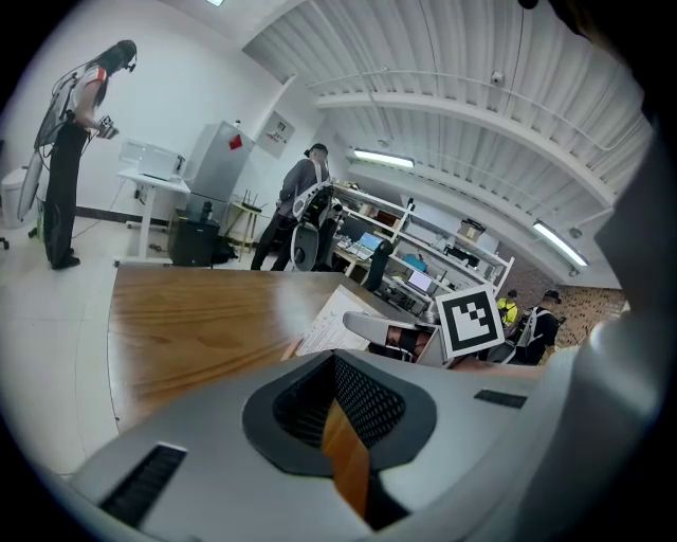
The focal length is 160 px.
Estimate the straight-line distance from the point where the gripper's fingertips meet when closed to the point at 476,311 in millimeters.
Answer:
130

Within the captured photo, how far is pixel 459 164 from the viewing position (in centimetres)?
194.5

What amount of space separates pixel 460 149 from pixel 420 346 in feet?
9.529

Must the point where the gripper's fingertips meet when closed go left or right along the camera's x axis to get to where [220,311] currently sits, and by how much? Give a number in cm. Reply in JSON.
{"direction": "left", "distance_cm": 23.7}

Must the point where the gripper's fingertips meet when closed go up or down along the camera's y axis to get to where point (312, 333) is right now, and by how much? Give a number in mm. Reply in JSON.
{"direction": "down", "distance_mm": 51}

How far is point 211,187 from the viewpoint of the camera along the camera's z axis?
4.610ft

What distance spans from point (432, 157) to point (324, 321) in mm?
3272

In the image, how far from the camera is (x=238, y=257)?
2.052 meters

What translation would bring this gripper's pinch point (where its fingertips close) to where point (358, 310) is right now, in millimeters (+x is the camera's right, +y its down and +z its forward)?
(24, 9, 116)

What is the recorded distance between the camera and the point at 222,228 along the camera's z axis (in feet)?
6.323

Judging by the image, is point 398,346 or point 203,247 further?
point 203,247

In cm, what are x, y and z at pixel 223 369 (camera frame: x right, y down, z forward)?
(-16.1, 14.7, 17.9)

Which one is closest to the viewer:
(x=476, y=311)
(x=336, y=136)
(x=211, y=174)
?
(x=476, y=311)

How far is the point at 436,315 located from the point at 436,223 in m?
2.741

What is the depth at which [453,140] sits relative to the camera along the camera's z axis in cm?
157.6

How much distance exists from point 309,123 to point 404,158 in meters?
1.711

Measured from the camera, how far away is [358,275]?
2853mm

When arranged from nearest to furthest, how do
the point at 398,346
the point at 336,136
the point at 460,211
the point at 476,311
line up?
1. the point at 476,311
2. the point at 398,346
3. the point at 460,211
4. the point at 336,136

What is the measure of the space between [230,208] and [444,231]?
328.5cm

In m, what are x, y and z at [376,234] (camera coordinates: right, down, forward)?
(0.741, -0.620, 2.871)

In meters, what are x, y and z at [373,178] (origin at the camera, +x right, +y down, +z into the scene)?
(0.897, -2.120, 3.437)

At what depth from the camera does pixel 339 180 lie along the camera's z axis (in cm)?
335.5

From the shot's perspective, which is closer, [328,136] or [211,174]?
[211,174]

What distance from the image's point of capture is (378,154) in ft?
7.687

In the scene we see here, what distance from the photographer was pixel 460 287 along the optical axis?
2.428 m

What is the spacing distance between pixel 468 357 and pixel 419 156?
3.394m

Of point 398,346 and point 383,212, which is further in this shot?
point 383,212
